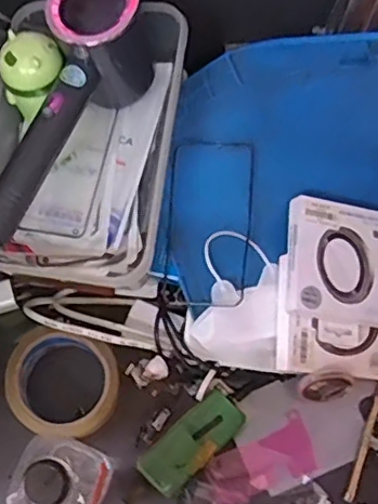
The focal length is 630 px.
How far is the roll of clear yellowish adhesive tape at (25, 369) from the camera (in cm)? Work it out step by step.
Edges: (4, 382), (120, 382)
True size ≈ 10.6 cm
Size in the image = 120 - 4 = 116 px
Distance = focal length × true size / size in the image = 630 × 10.6 / 116 = 57.6 cm
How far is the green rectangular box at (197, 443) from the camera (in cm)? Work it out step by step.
Edges: (150, 484), (233, 402)
True size ≈ 10.3 cm
Size in the image = √((233 - 150)² + (484 - 402)²) = 117 px
Distance = focal length × true size / size in the image = 630 × 10.3 / 117 = 55.5 cm
